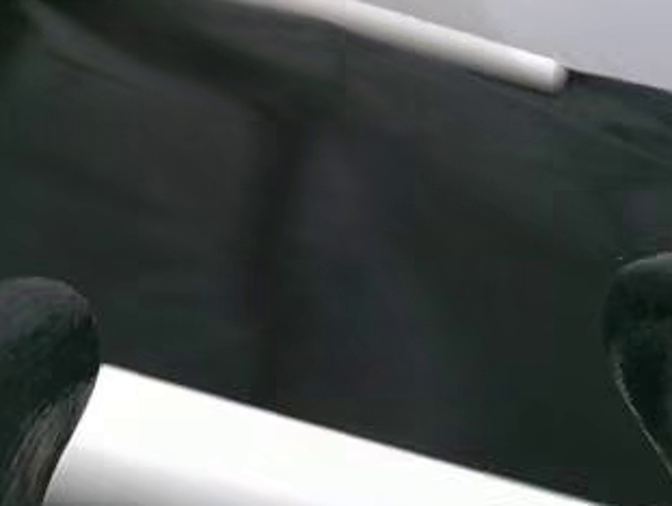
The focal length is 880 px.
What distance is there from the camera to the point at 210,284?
0.26 meters

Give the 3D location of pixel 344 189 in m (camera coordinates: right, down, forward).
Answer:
(0.002, -0.026, 0.351)

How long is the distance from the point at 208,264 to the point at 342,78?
0.26 meters

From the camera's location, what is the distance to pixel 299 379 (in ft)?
0.75

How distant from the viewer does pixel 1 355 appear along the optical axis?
75mm

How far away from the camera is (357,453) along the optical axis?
180 mm

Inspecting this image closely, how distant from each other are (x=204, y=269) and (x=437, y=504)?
0.12m

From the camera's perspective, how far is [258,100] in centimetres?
43.4

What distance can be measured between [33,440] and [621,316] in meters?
0.07

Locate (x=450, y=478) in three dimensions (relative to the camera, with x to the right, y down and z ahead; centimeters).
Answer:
(2.3, 4.6, 18.2)

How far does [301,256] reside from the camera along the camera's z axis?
29.2cm

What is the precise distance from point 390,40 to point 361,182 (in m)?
0.27

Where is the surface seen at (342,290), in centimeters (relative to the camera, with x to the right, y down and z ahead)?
(0.1, 1.1, 27.7)

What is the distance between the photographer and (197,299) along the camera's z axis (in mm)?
254

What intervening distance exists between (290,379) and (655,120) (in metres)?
0.45

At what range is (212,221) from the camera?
301 mm

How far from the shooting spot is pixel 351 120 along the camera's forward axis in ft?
1.43

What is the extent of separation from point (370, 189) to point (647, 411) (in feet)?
0.87
